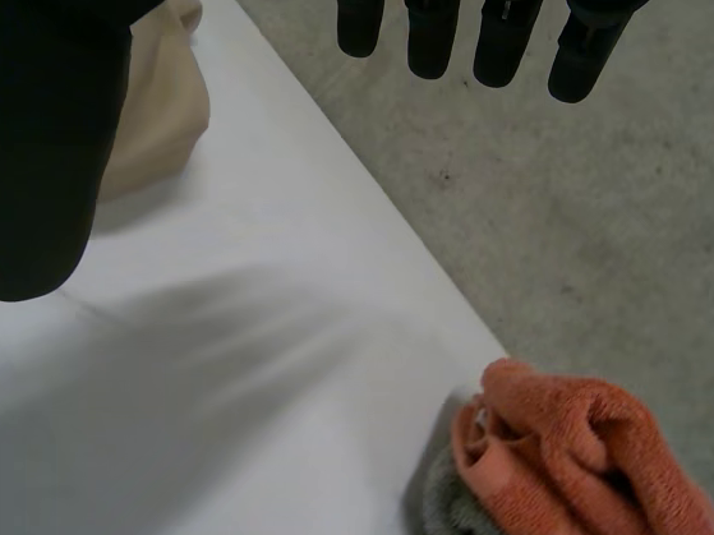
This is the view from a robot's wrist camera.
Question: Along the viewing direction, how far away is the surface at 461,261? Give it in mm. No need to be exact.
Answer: about 662 millimetres

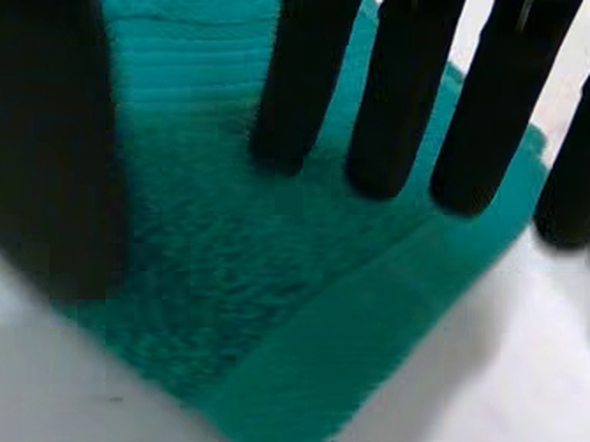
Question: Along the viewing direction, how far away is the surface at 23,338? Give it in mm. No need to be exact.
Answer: about 126 millimetres

